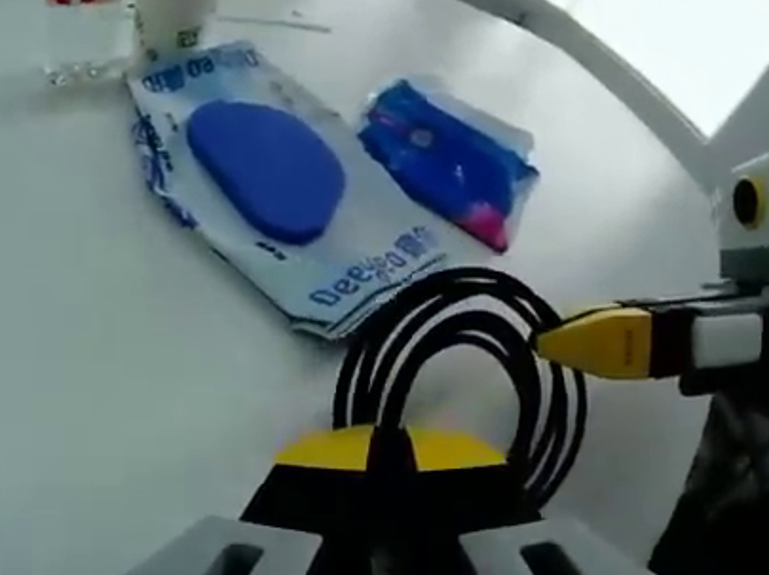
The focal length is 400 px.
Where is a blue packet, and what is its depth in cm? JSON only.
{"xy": [450, 164], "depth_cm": 29.4}
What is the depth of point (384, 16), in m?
0.540
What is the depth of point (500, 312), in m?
0.234
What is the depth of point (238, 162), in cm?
21.1
